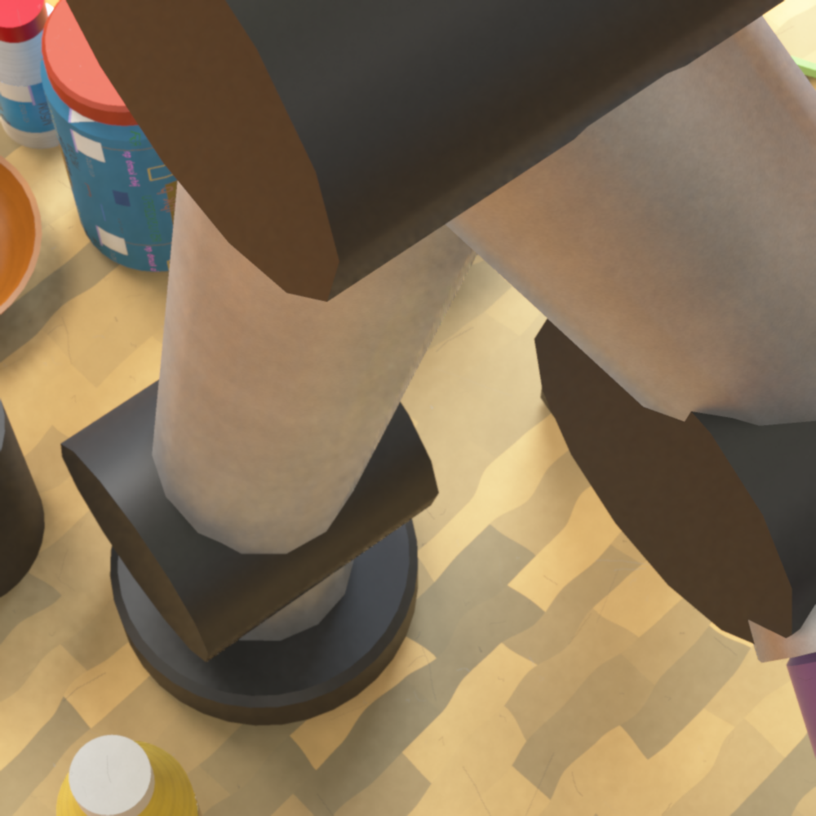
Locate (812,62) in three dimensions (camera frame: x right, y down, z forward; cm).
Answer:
(20.4, -17.5, 110.8)

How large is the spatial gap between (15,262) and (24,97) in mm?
79

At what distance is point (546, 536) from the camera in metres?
1.01

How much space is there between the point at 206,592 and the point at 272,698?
0.12 metres

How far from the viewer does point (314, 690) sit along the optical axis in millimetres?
944

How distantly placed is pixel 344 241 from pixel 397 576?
598 millimetres

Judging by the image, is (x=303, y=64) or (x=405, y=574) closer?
(x=303, y=64)

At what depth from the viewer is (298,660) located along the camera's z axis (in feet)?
3.11

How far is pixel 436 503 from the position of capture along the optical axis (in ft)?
3.33

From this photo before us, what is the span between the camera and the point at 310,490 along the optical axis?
732 millimetres

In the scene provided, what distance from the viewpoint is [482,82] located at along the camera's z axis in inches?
14.58

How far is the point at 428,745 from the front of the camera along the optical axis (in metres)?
0.97

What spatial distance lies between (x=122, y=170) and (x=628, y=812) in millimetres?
360

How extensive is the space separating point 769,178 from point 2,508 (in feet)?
1.80

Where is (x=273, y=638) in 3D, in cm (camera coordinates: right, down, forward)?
(-5.8, 10.0, 95.0)

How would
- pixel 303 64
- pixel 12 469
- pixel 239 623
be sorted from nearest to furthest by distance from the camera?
1. pixel 303 64
2. pixel 239 623
3. pixel 12 469

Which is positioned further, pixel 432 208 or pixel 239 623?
pixel 239 623

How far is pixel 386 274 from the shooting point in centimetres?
50.1

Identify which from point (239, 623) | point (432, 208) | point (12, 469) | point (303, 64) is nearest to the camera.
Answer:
point (303, 64)

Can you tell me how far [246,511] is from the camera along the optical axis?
2.500 ft

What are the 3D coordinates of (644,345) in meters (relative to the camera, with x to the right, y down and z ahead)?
(0.053, -0.014, 0.488)

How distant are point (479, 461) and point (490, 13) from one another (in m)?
0.67
